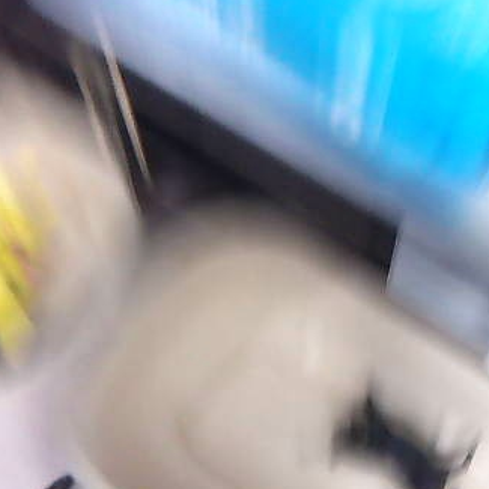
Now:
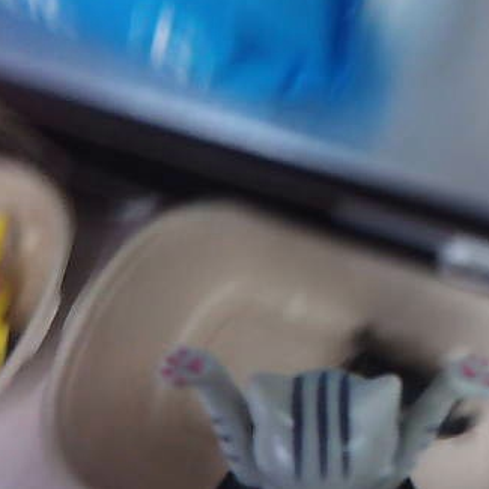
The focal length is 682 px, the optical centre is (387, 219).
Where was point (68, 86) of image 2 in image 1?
[218, 104]
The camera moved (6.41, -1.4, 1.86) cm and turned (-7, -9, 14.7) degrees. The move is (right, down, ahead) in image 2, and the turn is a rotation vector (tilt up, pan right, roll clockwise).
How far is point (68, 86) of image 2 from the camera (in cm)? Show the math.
Same point in image 1: (218, 104)
Lens distortion: small
Corrected for the turn = (218, 104) rotated by (7, 9, -14.7) degrees = (291, 55)
Parallax in x = 291 - 68 = 223 px
Pixels from centre = 291 - 387 = -96 px
Depth = (focal length * move right - pixels from centre * move ahead) / parallax = (682 * 6.41 - (-96) * 1.86) / 223 = (4371.62 - (-178.56)) / 223 = 4550.18 / 223 = 20.4 cm
